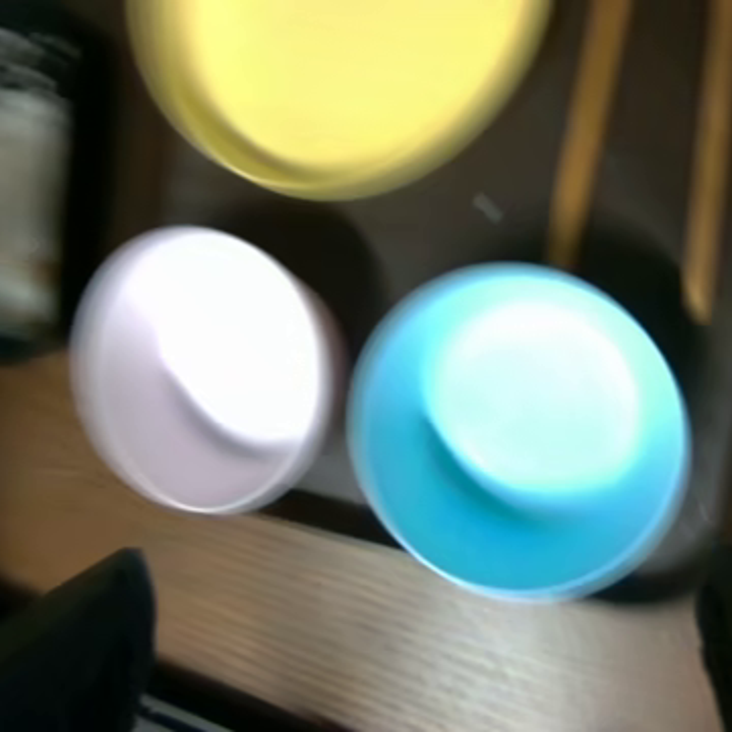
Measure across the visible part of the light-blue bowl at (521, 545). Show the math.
Actual span ≈ 11.9 cm
Edges: (407, 546), (634, 319)
Span in pixels = √((634 − 407)² + (546 − 319)²) = 321 px
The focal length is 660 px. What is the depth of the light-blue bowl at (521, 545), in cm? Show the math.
Depth = focal length × actual span ÷ span in pixels = 660 × 11.9 ÷ 321 = 24.5 cm
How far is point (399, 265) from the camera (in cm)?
29.4
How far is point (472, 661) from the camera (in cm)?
29.8
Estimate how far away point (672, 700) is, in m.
0.274
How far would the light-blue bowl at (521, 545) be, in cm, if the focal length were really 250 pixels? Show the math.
Depth = focal length × actual span ÷ span in pixels = 250 × 11.9 ÷ 321 = 9.3 cm
